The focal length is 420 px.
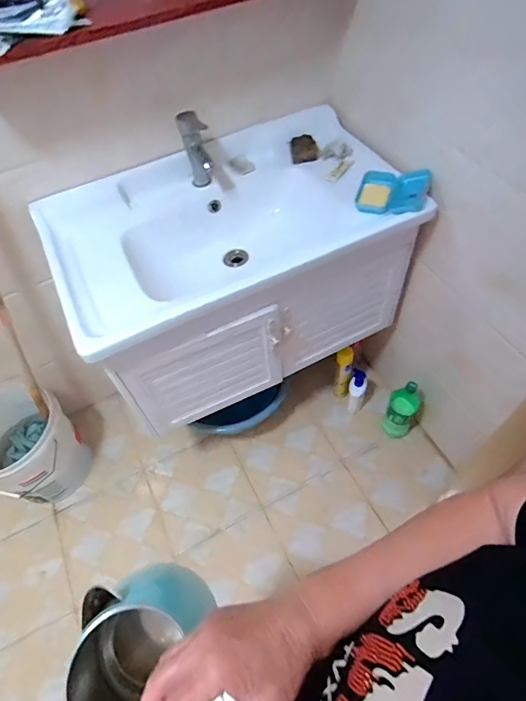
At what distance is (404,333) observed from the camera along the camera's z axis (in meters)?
1.303

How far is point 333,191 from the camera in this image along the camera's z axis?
1.020m

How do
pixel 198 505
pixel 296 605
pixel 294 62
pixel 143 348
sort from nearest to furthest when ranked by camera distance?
pixel 296 605, pixel 143 348, pixel 294 62, pixel 198 505

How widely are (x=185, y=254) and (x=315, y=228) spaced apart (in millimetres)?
335

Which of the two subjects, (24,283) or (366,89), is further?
(24,283)

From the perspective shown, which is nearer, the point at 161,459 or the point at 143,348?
the point at 143,348

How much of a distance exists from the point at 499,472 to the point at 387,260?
30.66 inches

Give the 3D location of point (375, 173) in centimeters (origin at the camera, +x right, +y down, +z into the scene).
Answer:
(26.3, -41.3, 98.8)

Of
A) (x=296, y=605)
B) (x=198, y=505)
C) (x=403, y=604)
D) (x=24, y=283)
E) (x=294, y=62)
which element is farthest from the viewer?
(x=198, y=505)

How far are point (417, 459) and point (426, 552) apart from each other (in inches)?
45.97

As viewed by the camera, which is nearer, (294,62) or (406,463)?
(294,62)

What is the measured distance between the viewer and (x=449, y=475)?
1.413 m

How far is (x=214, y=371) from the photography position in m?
1.037

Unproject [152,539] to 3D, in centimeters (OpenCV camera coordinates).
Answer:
(-35.7, 60.9, 136.7)

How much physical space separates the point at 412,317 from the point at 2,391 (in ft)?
4.377

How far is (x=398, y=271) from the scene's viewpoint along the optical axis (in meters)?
1.104

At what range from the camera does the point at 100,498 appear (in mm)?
1455

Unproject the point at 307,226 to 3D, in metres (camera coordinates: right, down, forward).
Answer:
(0.111, -0.309, 1.059)

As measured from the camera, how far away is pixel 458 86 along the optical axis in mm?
799

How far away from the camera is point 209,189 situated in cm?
107.2

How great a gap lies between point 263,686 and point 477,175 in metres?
0.889

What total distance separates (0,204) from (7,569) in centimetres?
113.9

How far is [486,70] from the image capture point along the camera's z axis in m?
0.719
